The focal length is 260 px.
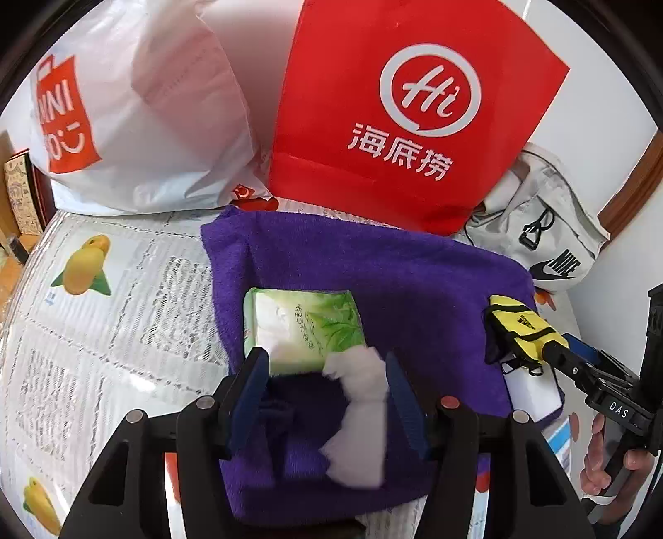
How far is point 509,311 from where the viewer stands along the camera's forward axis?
222 millimetres

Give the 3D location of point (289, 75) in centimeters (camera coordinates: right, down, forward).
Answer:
(-2.9, -16.5, 14.5)

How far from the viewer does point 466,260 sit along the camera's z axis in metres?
0.252

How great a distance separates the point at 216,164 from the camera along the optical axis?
18.3 centimetres

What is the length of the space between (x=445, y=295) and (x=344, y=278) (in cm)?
11.1

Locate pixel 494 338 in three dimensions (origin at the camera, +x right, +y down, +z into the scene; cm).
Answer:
(17.2, 5.2, 21.7)

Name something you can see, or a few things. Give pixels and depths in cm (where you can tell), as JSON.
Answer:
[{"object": "green tissue pack", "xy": [307, 328], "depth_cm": 15.5}, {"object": "purple towel", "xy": [406, 282], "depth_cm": 23.2}, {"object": "red paper bag", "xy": [410, 112], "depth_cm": 16.2}, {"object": "pouch", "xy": [522, 324], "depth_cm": 20.3}, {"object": "grey-white sock", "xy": [361, 419]}, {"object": "white plastic bag", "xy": [145, 108], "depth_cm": 9.2}]

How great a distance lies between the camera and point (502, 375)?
20.9 cm

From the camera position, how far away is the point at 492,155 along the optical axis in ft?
0.588

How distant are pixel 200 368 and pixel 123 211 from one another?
158 mm

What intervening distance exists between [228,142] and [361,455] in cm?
25.6

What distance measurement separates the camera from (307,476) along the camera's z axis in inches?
5.01

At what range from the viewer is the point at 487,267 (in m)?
0.262

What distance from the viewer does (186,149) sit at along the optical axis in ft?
0.481

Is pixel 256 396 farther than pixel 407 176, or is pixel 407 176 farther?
pixel 407 176

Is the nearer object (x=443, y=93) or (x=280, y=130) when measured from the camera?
(x=443, y=93)

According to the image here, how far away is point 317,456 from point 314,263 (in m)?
0.144

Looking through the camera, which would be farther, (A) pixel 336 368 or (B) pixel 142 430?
(A) pixel 336 368
